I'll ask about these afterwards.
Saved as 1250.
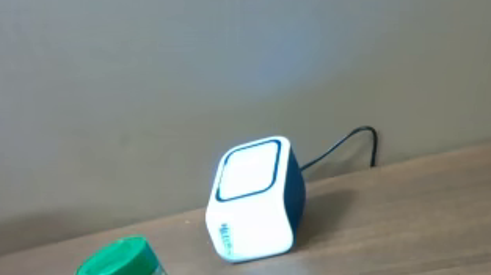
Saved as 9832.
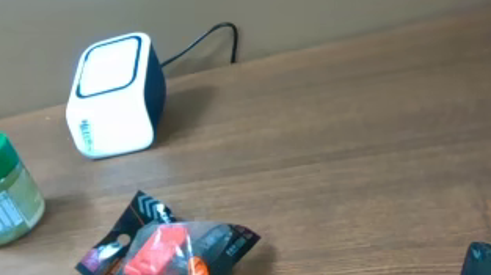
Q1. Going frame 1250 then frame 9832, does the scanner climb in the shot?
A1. yes

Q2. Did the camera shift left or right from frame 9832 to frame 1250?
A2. left

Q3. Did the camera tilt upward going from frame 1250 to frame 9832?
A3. no

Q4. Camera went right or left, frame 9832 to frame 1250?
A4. left

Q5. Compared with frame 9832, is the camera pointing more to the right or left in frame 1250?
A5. left

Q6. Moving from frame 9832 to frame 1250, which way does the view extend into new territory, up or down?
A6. up

